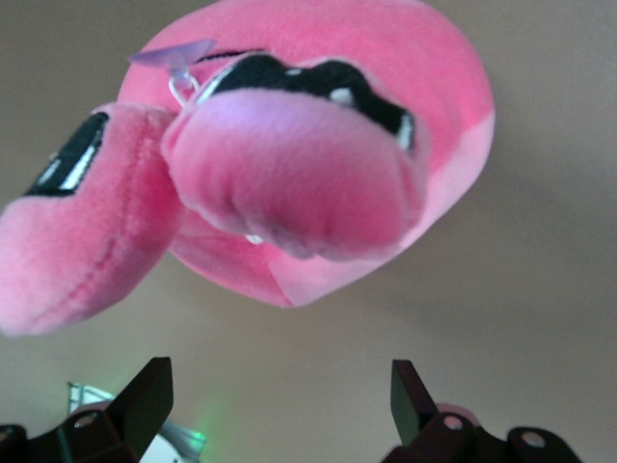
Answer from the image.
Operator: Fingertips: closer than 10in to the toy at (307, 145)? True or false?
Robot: True.
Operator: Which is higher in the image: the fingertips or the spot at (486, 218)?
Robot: The spot at (486, 218).
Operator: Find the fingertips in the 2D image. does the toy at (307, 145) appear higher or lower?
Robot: Higher.
